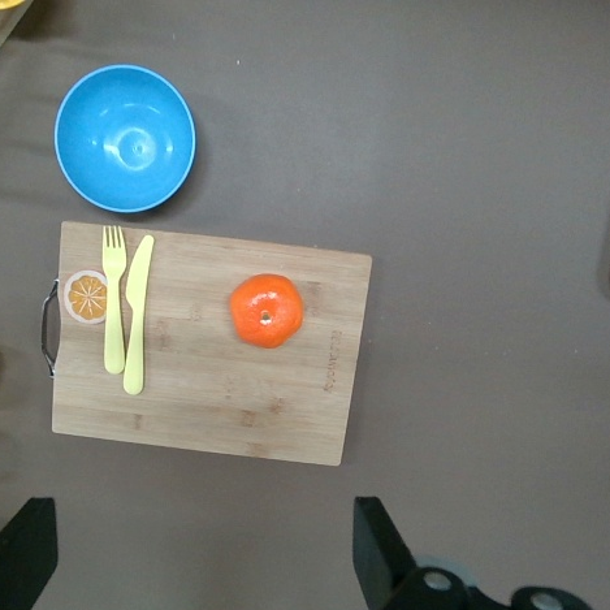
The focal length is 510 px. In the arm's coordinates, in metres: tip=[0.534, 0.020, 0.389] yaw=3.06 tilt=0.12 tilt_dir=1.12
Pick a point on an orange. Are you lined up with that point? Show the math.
Orange: at (267, 305)
Where the gripper would land: (241, 314)
Error right in the image ≈ 0.024 m
Error up in the image ≈ 0.010 m
Image right, in the arm's axes = (cos(yaw), sin(yaw)) = (cos(3.06), sin(3.06)) = (-0.997, 0.082)
Image up, in the arm's axes = (-sin(yaw), cos(yaw)) = (-0.082, -0.997)
Move = error right × image right + error up × image up = 0.024 × (-0.997, 0.082) + 0.010 × (-0.082, -0.997) = (-0.025, -0.008) m
Target = tip + move = (0.534, 0.020) + (-0.025, -0.008) = (0.509, 0.012) m
Distance to move = √((-0.025)² + (-0.008)²) = 0.026 m
Lined up (within 0.02 m)? 0.026 ≥ 0.02, so no
